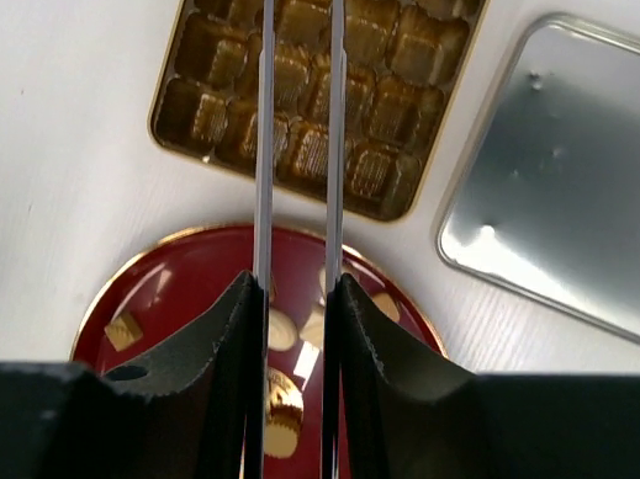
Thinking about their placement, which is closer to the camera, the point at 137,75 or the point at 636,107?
the point at 636,107

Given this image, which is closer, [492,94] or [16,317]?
[492,94]

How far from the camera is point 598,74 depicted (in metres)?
0.33

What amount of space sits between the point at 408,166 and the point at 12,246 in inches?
12.82

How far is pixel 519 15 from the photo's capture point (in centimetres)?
32.5

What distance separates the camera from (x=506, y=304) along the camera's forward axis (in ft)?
1.16

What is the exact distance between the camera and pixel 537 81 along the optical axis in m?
0.33

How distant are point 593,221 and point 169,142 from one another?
0.29 metres

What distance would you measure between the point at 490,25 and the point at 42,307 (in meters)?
0.41

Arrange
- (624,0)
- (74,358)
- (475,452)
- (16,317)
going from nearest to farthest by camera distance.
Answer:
1. (475,452)
2. (624,0)
3. (74,358)
4. (16,317)

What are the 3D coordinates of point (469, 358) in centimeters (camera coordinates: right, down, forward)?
(11.0, 8.8, 36.2)

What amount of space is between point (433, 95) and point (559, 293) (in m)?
0.17

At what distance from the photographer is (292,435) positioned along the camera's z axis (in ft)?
1.19

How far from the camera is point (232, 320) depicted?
10.0 centimetres

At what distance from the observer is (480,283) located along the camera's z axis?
35.3 cm

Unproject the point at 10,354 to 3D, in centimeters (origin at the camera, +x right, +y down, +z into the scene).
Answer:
(-26.4, 9.8, 40.3)

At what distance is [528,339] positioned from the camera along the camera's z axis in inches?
13.98

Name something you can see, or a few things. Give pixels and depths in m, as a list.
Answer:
- gold box [414,38]: 0.327 m
